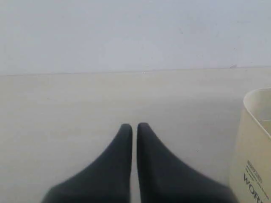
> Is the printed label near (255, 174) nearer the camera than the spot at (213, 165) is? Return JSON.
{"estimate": true}
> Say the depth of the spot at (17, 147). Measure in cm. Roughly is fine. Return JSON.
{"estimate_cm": 40}
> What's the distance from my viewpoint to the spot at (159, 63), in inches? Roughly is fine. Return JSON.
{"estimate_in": 27}
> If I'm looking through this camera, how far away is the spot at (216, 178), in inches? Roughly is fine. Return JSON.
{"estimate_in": 13}
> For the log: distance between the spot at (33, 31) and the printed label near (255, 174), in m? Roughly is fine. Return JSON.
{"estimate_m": 0.63}
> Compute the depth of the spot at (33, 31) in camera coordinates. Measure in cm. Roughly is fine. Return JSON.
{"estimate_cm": 61}
